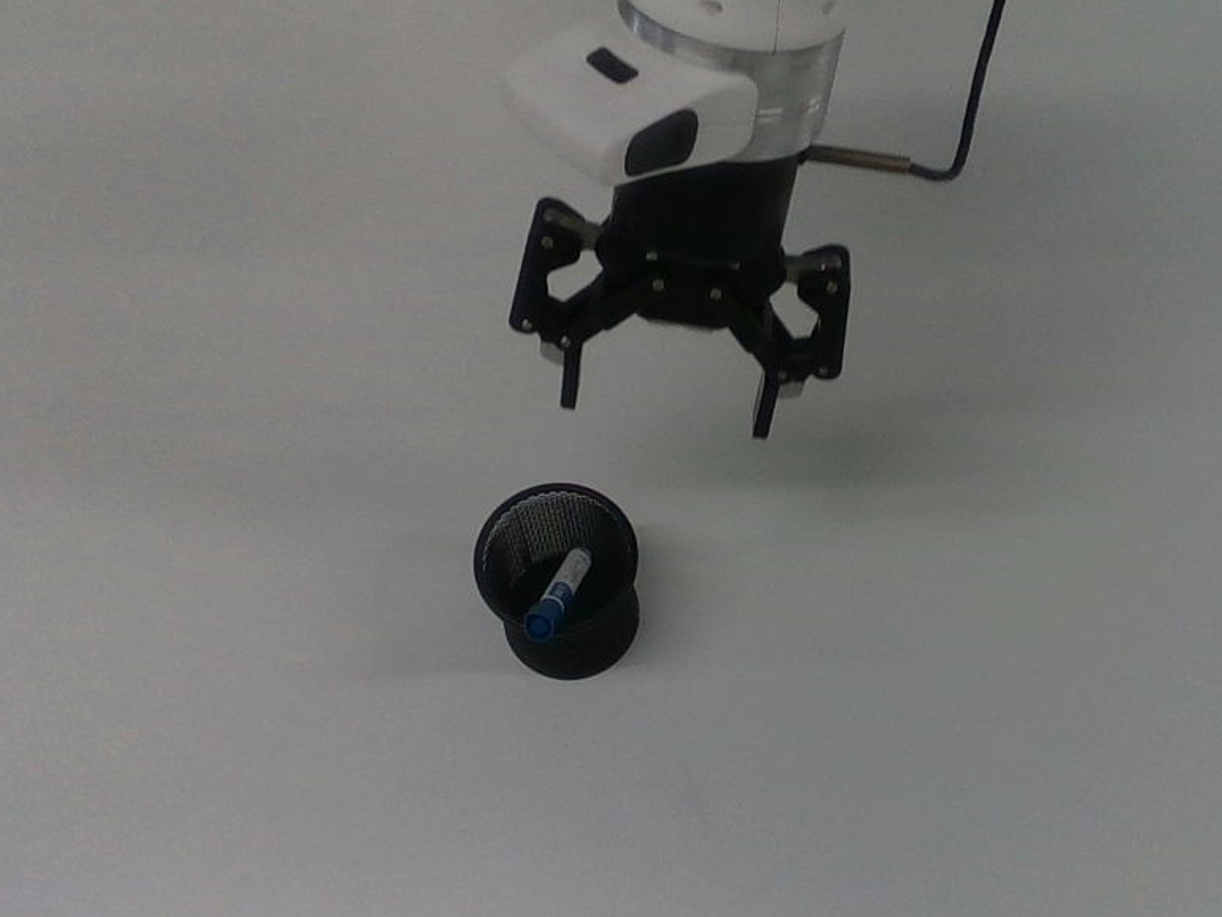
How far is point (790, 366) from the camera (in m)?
0.650
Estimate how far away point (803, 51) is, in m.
0.519
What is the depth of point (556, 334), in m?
0.637
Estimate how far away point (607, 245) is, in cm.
60.6
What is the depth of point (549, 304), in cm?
64.5
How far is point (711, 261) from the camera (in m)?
0.579
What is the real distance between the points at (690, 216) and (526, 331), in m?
0.110
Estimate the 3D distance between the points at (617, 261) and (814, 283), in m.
0.087
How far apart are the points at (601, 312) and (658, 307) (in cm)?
2.5
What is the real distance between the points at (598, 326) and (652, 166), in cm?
9.3
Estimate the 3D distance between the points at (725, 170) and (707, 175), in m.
0.007
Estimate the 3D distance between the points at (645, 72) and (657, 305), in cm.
13.8
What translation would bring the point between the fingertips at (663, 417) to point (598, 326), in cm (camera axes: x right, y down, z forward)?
-2.5, -3.8, -5.5
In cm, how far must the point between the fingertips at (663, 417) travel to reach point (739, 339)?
7.3
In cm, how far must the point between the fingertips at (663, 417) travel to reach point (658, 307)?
7.3
